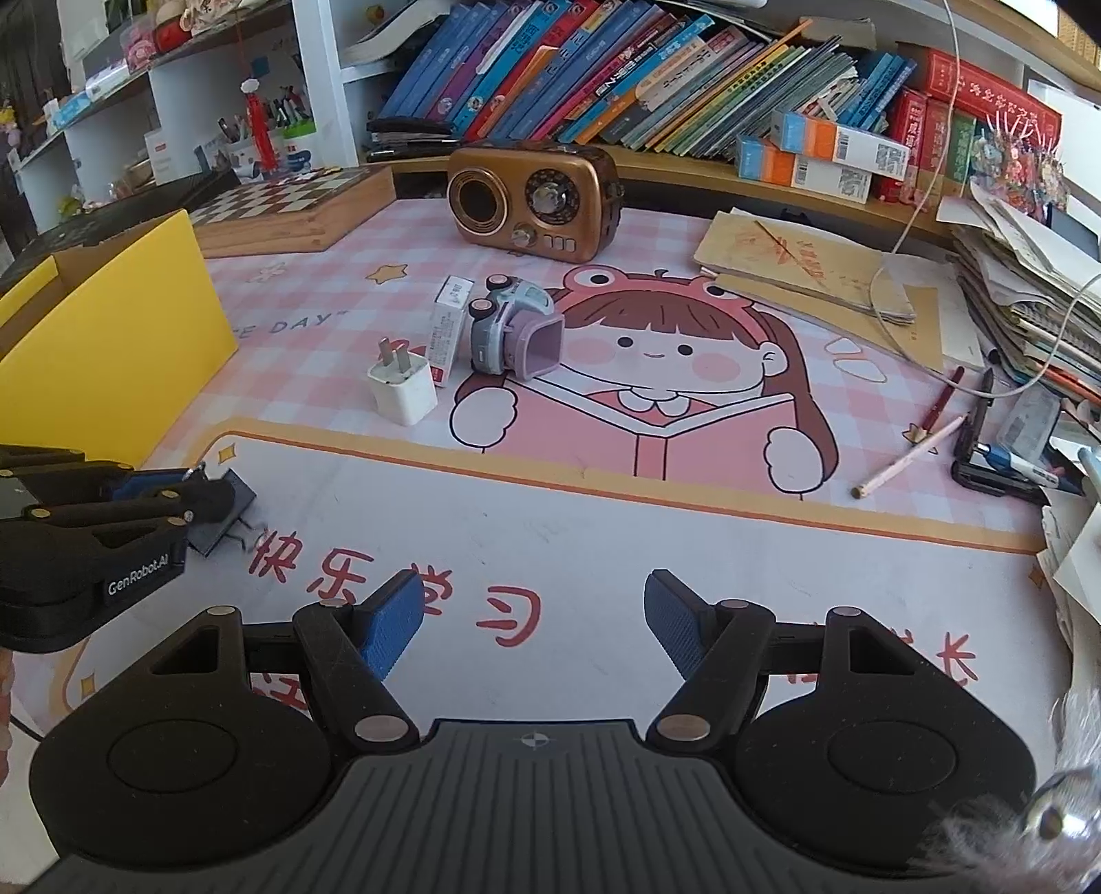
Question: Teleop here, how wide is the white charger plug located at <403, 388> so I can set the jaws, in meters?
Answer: approx. 0.040m

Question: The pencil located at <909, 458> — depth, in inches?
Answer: approx. 8.8in

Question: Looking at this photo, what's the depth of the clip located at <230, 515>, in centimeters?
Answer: approx. 21.7cm

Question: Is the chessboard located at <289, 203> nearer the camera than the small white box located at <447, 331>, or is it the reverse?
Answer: the small white box

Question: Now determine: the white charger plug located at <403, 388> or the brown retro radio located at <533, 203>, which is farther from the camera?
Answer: the brown retro radio

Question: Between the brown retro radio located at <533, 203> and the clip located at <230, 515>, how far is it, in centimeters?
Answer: approx. 29.3cm

